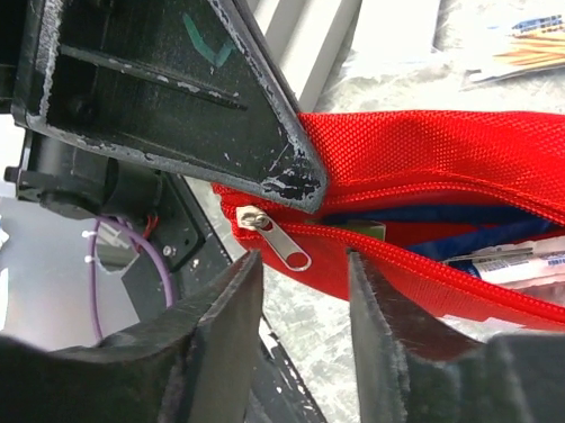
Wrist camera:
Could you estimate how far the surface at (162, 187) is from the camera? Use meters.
0.495 m.
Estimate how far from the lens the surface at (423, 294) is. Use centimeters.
14.2 cm.
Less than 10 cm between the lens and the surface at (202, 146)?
No.
